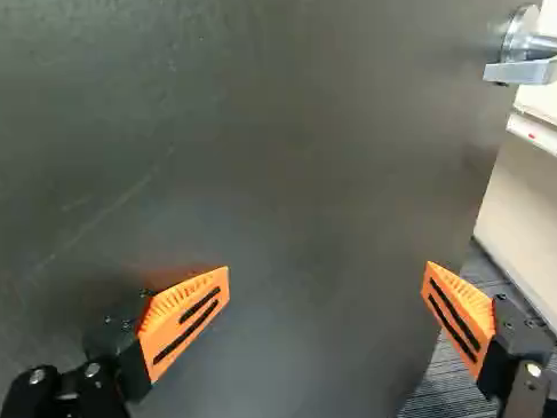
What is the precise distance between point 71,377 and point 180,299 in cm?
4.9

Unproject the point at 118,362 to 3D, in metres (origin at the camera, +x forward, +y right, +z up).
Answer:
(0.114, -0.062, -0.060)

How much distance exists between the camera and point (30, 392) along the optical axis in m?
0.105

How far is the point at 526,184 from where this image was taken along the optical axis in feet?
3.290

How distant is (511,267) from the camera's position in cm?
107.9

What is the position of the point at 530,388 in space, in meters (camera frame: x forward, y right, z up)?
(0.084, 0.089, -0.064)

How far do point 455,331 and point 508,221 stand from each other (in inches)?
53.69

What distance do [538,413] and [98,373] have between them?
154 mm

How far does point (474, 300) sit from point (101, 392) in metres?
0.163

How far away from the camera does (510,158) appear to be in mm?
1093

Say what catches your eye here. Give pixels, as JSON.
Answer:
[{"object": "handle", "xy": [539, 57]}, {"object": "door", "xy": [283, 150]}]

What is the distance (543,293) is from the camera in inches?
36.95

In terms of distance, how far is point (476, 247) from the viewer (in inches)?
49.41

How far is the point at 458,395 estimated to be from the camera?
0.826 m

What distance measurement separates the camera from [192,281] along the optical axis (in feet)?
0.535
